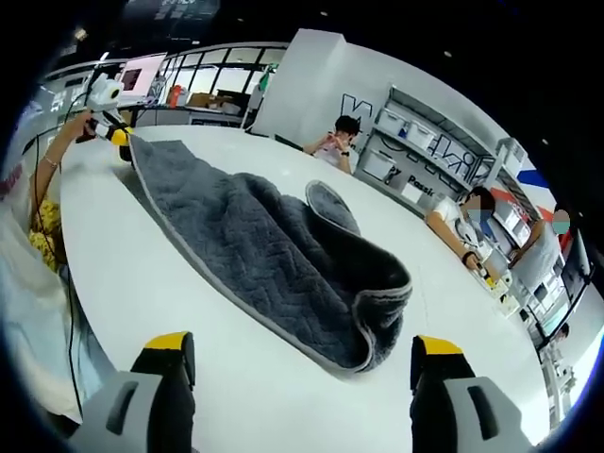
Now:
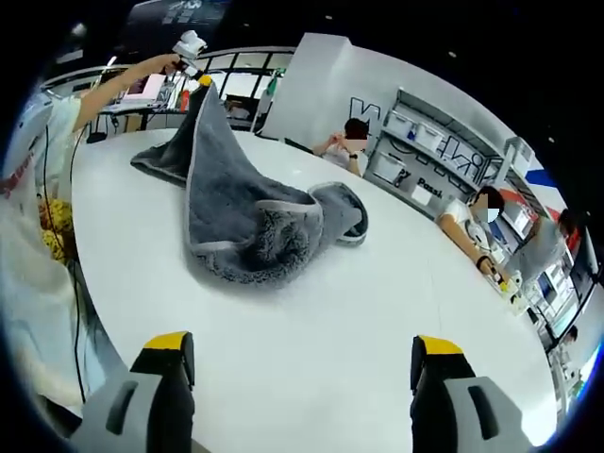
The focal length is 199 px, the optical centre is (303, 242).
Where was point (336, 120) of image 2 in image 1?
[327, 116]
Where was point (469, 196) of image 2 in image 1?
[459, 195]
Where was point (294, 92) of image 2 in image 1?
[286, 89]
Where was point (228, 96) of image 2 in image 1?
[220, 92]
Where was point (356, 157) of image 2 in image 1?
[347, 154]
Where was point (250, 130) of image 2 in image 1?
[240, 126]
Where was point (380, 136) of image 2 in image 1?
[371, 133]
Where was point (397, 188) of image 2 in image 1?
[387, 185]
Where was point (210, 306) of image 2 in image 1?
[202, 311]
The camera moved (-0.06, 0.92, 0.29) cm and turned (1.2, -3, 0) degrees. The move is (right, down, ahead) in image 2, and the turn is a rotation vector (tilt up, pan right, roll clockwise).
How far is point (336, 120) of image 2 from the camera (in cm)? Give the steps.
Same point in image 1: (327, 116)
Lens distortion: too large to triangulate
Estimated depth ~ 254.7 cm
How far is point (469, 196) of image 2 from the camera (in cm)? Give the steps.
Same point in image 1: (459, 195)
Lens distortion: too large to triangulate
Estimated depth ~ 227.3 cm
